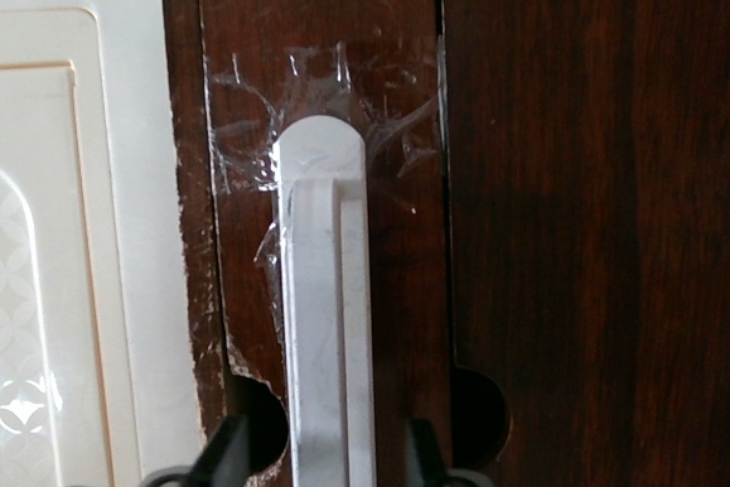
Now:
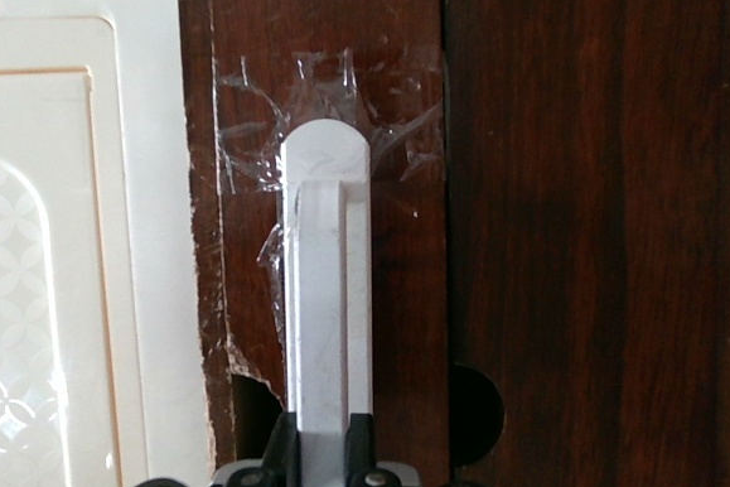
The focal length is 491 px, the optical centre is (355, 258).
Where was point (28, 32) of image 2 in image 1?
[8, 25]
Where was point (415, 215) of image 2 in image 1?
[413, 211]
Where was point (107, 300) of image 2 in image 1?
[96, 303]
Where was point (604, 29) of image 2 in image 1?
[613, 8]
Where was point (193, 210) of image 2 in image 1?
[181, 208]
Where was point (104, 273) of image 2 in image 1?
[92, 275]
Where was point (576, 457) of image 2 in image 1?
[588, 463]
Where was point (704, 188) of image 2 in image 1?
[722, 177]
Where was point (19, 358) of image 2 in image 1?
[8, 364]
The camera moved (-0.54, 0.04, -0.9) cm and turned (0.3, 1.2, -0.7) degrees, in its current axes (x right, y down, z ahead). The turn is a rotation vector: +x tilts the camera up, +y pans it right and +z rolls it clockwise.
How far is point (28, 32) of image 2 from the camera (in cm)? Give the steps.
Same point in image 1: (8, 25)
Lens distortion: small
Without the rotation = (8, 25) rotated by (-0.3, -1.2, 0.7) degrees = (-4, 20)
Parallax in x = -4 - 28 = -32 px
Pixels from centre = -4 - 355 = -359 px
Depth = (focal length · move right - pixels from centre · move ahead) / parallax = (491 · (-0.54) - (-359) · (-0.9)) / (-32) = (-265.14 - 323.1) / (-32) = -588.24 / (-32) = 18.4 cm
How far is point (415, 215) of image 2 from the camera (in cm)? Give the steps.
Same point in image 1: (413, 211)
Lens distortion: small
Without the rotation = (413, 211) rotated by (-0.3, -1.2, 0.7) degrees = (403, 214)
Parallax in x = 403 - 415 = -12 px
Pixels from centre = 403 - 355 = 48 px
Depth = (focal length · move right - pixels from centre · move ahead) / parallax = (491 · (-0.54) - 48 · (-0.9)) / (-12) = (-265.14 - (-43.2)) / (-12) = -221.94 / (-12) = 18.5 cm
